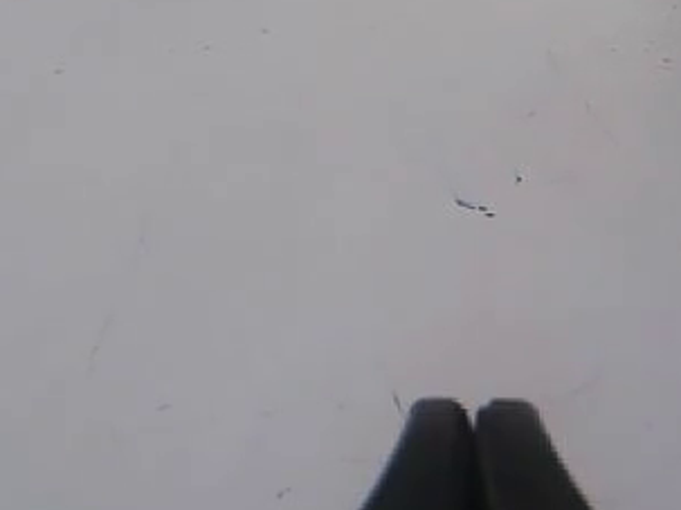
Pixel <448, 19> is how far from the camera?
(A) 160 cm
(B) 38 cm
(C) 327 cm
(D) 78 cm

B

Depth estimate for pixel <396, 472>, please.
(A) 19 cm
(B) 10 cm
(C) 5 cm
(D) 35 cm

B

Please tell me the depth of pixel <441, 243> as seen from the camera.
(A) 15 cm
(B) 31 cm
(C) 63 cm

B

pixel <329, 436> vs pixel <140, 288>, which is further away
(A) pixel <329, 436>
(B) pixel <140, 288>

B

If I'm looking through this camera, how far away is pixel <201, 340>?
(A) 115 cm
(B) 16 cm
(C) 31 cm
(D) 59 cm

C

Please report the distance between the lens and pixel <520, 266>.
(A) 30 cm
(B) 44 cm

A

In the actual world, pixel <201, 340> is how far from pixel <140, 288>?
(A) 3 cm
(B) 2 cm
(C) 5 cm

A

